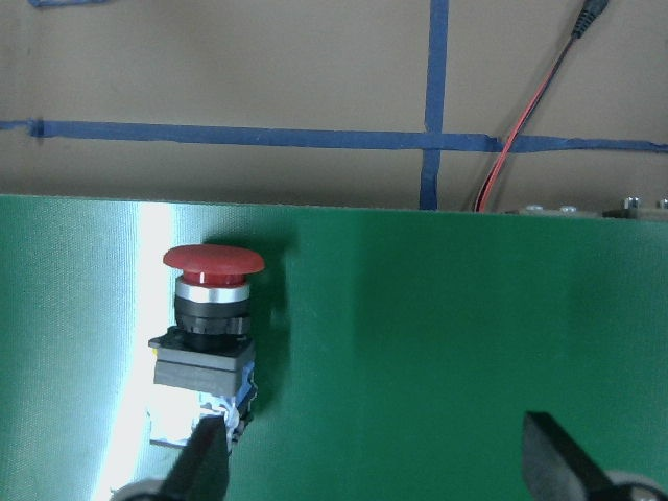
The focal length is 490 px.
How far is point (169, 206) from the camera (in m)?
0.22
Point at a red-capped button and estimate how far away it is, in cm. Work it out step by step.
Location: (210, 265)
Opposite edges: (168, 265), (264, 265)
Size in pixels = 264 - 168 = 96 px
True size ≈ 3.9 cm
Depth = focal length × true size / size in pixels = 490 × 3.9 / 96 = 19.9 cm
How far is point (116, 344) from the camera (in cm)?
22.1
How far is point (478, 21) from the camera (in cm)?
27.4
